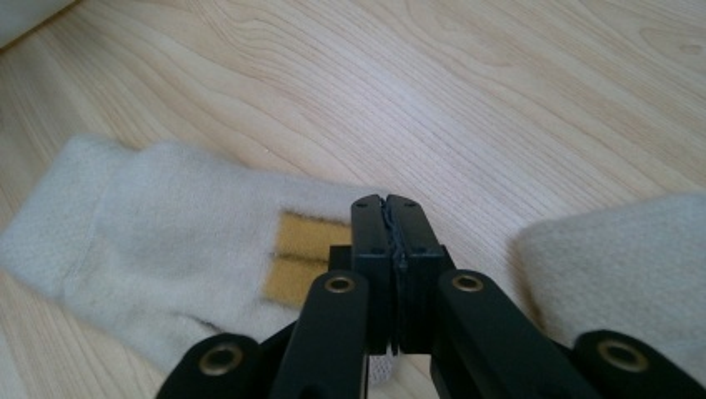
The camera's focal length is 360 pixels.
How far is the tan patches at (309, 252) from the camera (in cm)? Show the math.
Physical span ≈ 4.0 cm
Edges: (295, 308), (318, 218)
Apparent span = sqrt((318 - 295)^2 + (308 - 218)^2) = 93 px
Distance = focal length * physical span / apparent span = 360 * 4.0 / 93 = 15.5 cm
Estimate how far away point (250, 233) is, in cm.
16.1
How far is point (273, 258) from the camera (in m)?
0.157
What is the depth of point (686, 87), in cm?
17.0
